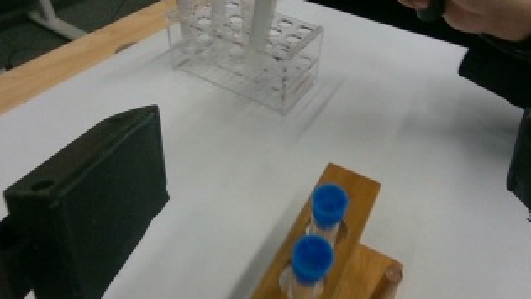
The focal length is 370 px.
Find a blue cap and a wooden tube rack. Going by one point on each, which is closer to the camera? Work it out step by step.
Blue cap: pixel (313, 254), depth ≈ 14.4 cm
Wooden tube rack: pixel (363, 279), depth ≈ 24.6 cm
Compare the depths: 14.4 < 24.6
Closer to the camera: blue cap
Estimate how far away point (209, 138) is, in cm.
35.5
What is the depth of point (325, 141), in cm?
36.5
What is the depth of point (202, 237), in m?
0.276
